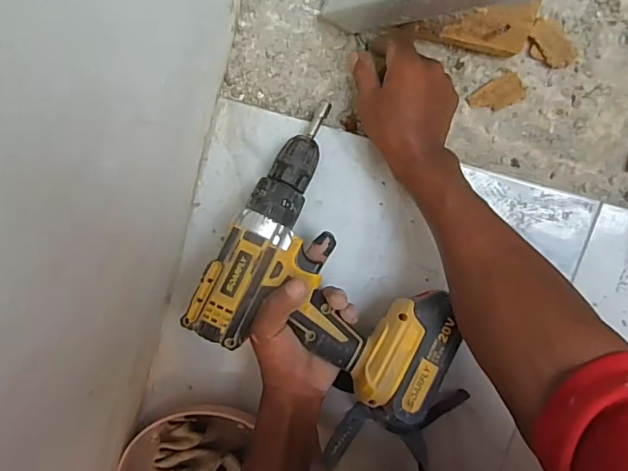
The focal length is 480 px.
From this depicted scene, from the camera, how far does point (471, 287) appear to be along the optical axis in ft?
1.134

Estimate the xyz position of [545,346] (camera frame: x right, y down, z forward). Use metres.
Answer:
(0.145, 0.069, 0.302)

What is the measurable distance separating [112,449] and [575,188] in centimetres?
51.2

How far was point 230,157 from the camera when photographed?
1.548 feet

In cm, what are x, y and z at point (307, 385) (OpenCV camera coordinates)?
(-0.5, 12.7, 41.0)

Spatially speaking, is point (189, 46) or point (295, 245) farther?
point (295, 245)

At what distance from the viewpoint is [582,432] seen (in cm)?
25.8

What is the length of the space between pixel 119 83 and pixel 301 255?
0.690 ft

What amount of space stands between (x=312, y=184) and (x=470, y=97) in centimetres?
17.2

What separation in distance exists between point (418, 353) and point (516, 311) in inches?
3.77

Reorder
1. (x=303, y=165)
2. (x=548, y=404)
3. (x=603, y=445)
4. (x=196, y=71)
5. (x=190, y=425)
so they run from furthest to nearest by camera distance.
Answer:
(x=190, y=425), (x=303, y=165), (x=196, y=71), (x=548, y=404), (x=603, y=445)

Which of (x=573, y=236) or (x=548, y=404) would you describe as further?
(x=573, y=236)

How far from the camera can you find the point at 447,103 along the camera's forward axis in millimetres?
412

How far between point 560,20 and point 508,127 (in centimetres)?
10.7

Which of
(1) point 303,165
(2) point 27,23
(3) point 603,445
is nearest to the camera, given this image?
(2) point 27,23

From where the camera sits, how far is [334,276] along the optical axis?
18.98 inches

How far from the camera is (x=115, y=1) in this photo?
24.5cm

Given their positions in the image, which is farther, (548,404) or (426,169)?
(426,169)

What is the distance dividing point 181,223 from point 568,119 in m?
0.385

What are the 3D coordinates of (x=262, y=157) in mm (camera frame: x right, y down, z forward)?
(-50, -75, 466)

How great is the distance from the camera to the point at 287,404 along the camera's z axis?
0.402m

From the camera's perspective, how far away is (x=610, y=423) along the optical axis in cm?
25.0

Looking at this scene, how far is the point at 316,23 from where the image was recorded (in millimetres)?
455
